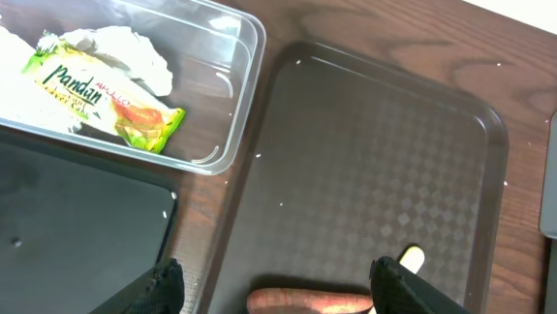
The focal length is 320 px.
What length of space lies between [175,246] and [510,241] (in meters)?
0.384

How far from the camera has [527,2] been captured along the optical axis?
0.397 metres

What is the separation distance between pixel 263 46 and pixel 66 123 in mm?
191

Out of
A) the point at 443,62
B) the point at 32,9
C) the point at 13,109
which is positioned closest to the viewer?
the point at 13,109

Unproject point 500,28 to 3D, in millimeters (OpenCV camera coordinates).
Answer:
(294, -170, 420)

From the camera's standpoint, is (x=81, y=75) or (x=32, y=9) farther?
(x=32, y=9)

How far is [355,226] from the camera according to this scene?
13.44 inches

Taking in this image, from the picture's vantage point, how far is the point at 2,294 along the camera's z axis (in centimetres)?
27.4

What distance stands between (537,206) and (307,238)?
29.5 cm

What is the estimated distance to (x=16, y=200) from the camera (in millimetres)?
287

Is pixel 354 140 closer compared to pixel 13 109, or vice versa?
pixel 13 109

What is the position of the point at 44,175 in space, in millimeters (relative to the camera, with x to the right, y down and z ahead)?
(-224, 18, 294)

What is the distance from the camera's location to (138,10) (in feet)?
1.026

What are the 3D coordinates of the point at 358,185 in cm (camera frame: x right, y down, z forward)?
(8.9, 3.2, 35.0)

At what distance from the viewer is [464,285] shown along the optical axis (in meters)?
0.353

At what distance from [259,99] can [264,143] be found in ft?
0.161

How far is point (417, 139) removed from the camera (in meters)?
0.371

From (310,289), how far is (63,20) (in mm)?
376

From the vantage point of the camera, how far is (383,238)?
345 mm

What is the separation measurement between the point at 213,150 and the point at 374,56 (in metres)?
0.221

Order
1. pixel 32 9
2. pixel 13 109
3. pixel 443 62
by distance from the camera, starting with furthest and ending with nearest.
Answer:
pixel 443 62, pixel 32 9, pixel 13 109

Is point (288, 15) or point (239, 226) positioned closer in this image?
point (239, 226)

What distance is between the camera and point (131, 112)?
0.966ft
